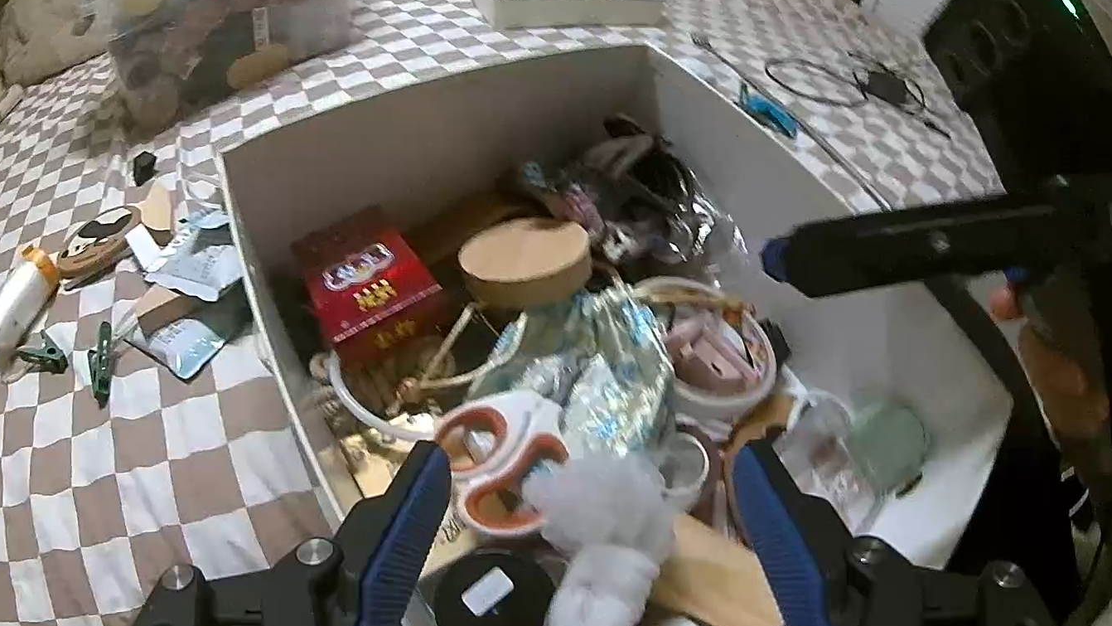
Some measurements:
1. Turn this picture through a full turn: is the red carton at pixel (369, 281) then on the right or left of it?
left
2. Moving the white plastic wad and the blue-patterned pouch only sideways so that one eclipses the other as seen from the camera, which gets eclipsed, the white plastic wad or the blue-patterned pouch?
the blue-patterned pouch
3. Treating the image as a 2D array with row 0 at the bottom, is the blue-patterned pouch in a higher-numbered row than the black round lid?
yes
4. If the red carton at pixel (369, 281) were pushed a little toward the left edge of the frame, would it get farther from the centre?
yes
